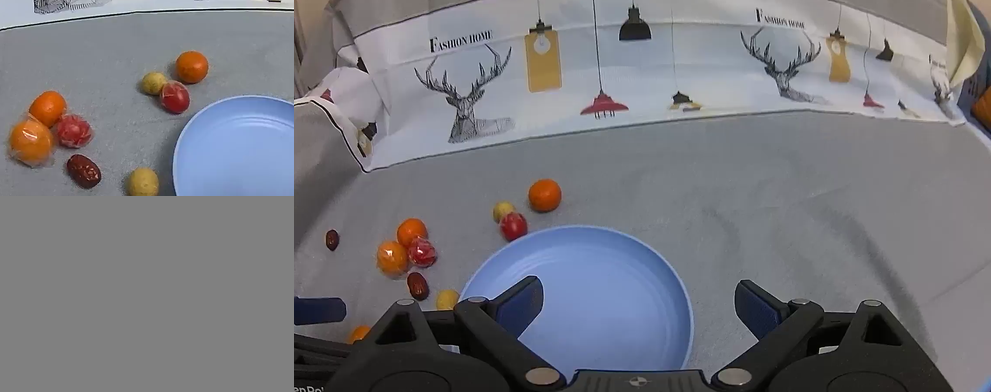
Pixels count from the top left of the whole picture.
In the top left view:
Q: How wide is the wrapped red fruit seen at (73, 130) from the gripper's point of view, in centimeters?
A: I'd say 3.6cm.
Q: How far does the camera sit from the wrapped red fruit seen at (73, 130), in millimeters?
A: Approximately 270mm.
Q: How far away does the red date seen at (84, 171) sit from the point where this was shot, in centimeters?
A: Depth: 25.3cm.
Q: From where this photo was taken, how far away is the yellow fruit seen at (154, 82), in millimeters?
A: Depth: 334mm.
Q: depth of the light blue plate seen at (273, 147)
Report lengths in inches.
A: I'd say 12.0in.
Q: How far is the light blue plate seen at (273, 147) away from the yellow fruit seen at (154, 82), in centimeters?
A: It comes to 14.6cm.
